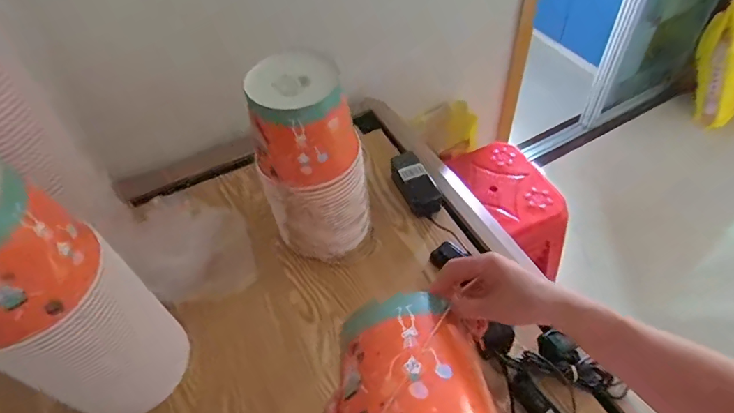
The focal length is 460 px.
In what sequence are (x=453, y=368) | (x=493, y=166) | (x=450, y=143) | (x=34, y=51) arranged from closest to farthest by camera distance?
(x=453, y=368)
(x=34, y=51)
(x=493, y=166)
(x=450, y=143)

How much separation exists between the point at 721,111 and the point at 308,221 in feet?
6.99

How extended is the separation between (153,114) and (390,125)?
471 mm

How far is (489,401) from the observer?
39.7 cm

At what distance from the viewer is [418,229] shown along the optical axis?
2.727 feet

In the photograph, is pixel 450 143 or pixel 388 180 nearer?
pixel 388 180

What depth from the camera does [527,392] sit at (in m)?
0.63

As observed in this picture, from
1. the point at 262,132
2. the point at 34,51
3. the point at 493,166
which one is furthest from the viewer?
the point at 493,166

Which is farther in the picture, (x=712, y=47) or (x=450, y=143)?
(x=712, y=47)

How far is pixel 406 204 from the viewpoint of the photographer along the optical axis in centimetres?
86.4

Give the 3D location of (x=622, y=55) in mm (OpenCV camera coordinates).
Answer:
(1087, -642, 1865)

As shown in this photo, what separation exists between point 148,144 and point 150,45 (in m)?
0.18

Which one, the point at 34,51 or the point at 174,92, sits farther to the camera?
the point at 174,92

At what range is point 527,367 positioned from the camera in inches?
25.42

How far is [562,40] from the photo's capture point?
2384 mm

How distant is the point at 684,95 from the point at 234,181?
2.06m

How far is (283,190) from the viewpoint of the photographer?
0.69m

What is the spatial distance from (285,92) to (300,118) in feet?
0.15

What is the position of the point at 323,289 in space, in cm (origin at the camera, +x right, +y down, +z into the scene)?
(-7.0, 13.8, 77.6)

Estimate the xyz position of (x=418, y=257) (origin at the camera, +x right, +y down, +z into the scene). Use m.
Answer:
(0.094, 0.090, 0.802)

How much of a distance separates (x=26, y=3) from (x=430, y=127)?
91.5cm

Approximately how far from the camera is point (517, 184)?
1.13 m

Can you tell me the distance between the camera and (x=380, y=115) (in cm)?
106.5
